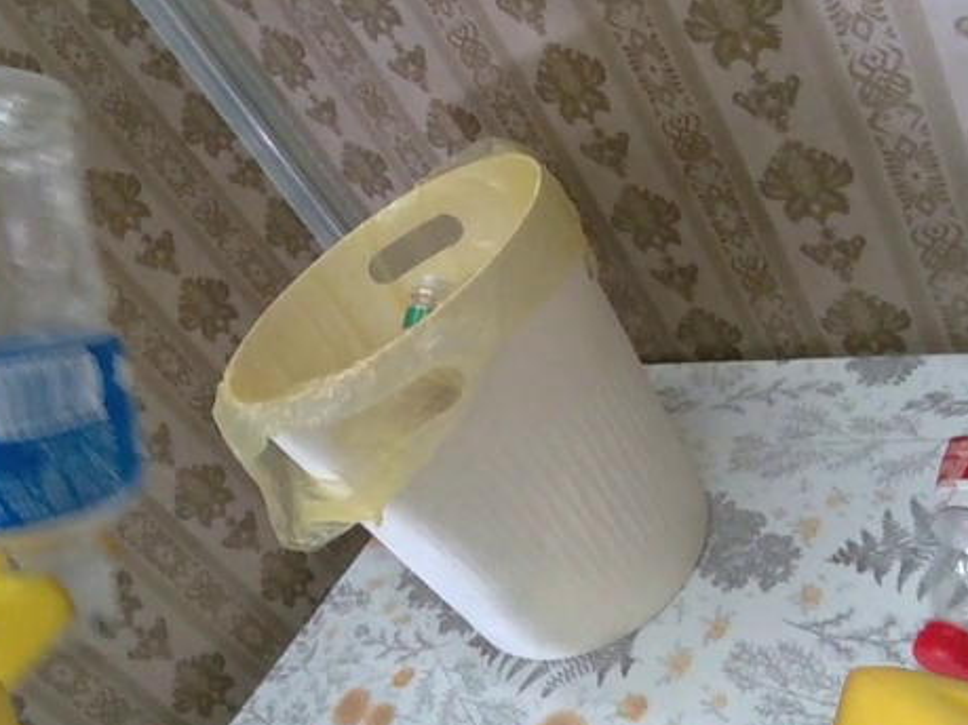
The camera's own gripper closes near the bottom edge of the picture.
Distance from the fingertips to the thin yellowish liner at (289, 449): 41.4 cm.
